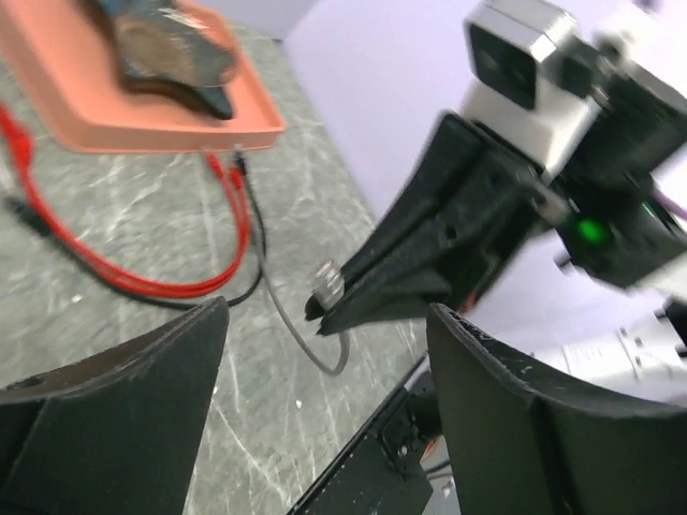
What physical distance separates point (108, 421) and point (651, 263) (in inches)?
12.23

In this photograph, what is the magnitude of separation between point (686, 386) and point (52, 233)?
62.0cm

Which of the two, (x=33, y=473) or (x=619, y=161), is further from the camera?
(x=619, y=161)

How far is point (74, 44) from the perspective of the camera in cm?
43.5

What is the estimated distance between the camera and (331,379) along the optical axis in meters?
0.520

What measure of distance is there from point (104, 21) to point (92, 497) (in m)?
0.569

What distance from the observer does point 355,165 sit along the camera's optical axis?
2.898 ft

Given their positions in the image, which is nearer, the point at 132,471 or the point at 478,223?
the point at 132,471

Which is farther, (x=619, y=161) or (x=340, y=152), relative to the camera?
(x=340, y=152)

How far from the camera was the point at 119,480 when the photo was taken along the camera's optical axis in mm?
80

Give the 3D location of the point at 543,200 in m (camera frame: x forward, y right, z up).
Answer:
(0.195, 0.094, 0.028)

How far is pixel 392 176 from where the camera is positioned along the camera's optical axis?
0.853 m

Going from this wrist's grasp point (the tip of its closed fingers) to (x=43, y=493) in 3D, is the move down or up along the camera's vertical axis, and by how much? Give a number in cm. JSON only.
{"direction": "down", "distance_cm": 1.8}

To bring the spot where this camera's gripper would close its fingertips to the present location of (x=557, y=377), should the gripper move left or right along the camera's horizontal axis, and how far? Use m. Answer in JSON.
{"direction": "right", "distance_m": 0.049}

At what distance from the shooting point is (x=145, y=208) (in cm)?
42.9

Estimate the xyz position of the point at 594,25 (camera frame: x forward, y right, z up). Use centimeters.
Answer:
(63.5, 38.6, 36.0)

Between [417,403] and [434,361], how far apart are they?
19.24 inches

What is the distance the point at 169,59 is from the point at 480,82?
41.1 cm

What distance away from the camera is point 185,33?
527 mm

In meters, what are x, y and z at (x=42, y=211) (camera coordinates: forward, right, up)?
(0.332, -0.239, 0.039)

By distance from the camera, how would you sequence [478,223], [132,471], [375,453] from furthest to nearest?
[375,453] > [478,223] > [132,471]

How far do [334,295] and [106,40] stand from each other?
0.462 m

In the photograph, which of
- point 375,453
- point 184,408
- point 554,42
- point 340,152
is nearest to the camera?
point 184,408

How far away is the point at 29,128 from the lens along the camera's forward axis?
374 mm

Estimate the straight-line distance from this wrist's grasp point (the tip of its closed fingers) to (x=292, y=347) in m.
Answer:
0.361

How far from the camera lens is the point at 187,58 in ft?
1.666

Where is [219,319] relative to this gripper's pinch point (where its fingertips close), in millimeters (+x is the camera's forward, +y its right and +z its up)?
(-8, -35, -2)
